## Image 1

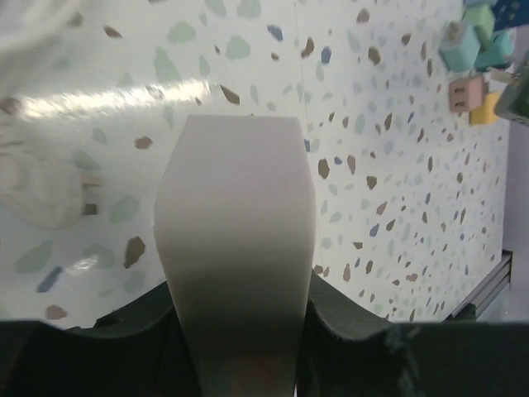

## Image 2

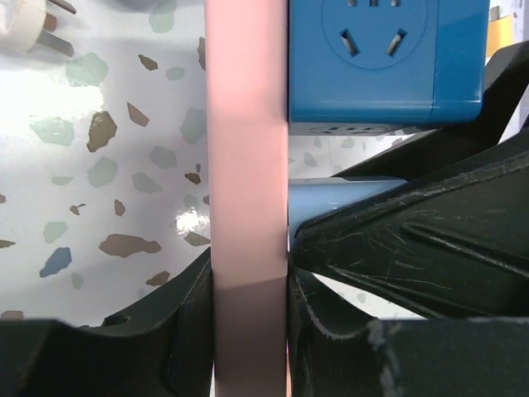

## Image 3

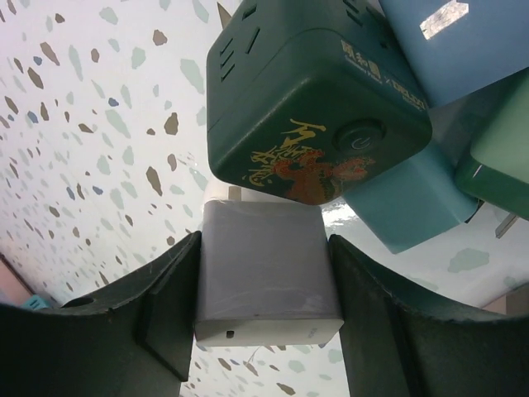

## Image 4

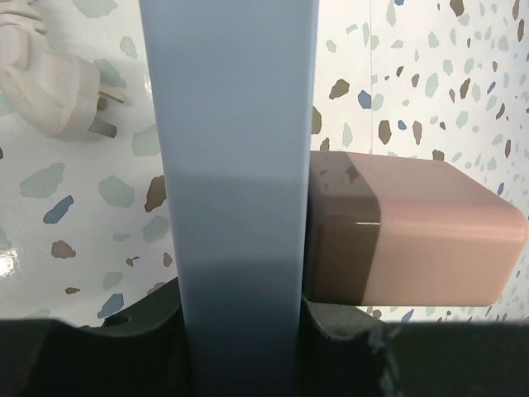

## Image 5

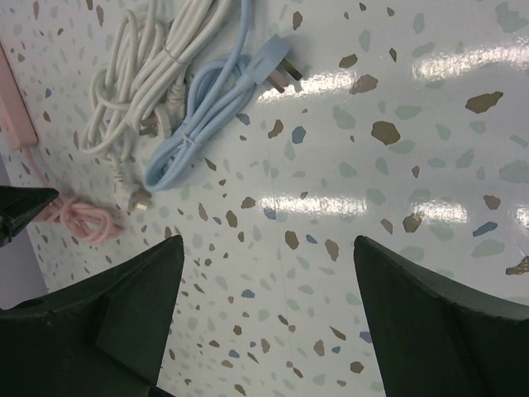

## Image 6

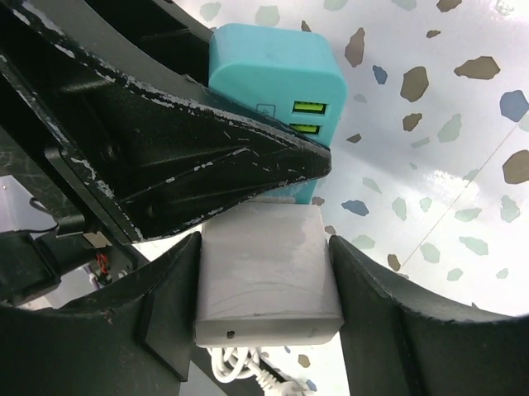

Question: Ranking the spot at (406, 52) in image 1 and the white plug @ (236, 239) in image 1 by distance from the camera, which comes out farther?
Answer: the spot at (406, 52) in image 1

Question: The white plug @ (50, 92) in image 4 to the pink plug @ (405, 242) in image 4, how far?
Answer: 12.9cm

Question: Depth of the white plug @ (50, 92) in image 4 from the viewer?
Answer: 11.6cm

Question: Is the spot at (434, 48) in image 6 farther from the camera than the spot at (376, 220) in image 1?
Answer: no

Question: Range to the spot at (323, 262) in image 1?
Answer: 31.7cm

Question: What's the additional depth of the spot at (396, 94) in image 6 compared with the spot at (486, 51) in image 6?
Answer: 3.0cm

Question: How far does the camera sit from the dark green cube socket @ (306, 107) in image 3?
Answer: 8.2cm

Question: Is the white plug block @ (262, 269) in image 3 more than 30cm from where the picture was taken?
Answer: no

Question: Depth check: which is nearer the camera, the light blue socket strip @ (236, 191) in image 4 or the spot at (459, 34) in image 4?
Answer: the light blue socket strip @ (236, 191) in image 4

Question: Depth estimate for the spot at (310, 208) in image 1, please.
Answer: 6.5cm

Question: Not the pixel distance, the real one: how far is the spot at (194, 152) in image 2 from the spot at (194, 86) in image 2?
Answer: 3.7cm

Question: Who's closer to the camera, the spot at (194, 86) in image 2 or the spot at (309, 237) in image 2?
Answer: the spot at (309, 237) in image 2

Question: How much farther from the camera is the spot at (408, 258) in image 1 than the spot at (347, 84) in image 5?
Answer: 18.0cm

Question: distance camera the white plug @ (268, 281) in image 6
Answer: 12.0cm

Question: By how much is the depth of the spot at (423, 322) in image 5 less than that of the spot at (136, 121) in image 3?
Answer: 15.1cm

